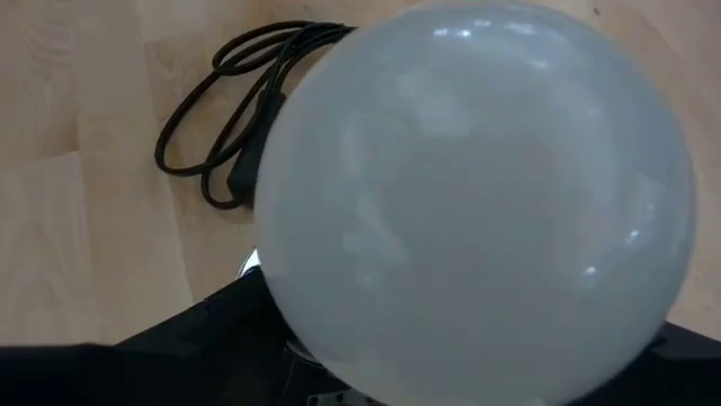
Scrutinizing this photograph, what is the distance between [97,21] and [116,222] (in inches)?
5.49

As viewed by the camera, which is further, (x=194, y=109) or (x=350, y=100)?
(x=194, y=109)

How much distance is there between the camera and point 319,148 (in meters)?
0.061

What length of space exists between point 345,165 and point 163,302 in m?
0.161

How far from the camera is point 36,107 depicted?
209 millimetres

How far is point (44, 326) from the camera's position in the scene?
0.170 meters

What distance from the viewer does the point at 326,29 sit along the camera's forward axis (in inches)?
8.59

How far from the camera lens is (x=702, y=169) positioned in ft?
0.746

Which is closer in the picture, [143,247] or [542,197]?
[542,197]

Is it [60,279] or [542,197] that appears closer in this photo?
[542,197]

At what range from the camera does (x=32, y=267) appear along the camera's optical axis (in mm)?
179

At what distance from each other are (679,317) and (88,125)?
1.126 feet

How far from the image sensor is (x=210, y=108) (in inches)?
8.51

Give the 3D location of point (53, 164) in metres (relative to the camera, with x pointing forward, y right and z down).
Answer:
(0.198, -0.168, -0.022)

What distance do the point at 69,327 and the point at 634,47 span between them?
38.4 centimetres

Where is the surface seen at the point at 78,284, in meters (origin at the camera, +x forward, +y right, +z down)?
(0.178, -0.139, 0.039)

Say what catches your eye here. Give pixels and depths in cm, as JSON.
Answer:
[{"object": "bulb", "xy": [473, 203], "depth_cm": 5.6}]

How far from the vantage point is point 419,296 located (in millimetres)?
57
